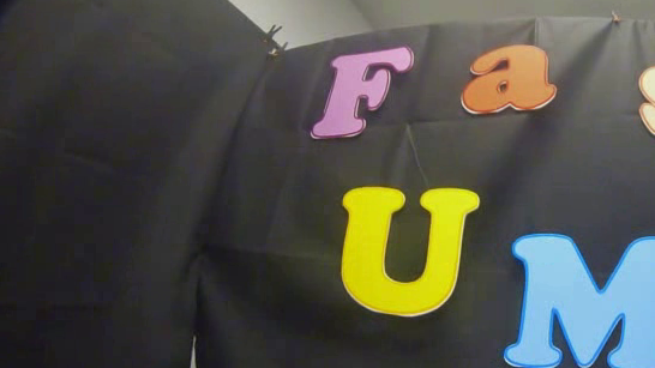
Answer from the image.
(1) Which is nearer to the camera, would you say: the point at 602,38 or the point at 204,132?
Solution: the point at 602,38
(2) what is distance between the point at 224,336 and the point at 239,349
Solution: 0.061 meters
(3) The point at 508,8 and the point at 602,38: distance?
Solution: 1.542 meters
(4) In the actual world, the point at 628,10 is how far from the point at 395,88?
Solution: 1.777 meters
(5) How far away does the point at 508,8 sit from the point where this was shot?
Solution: 2.033 meters
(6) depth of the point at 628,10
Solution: 1.595 meters
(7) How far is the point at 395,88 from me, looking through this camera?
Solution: 1.012 meters
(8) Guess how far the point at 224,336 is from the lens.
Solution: 0.982 meters
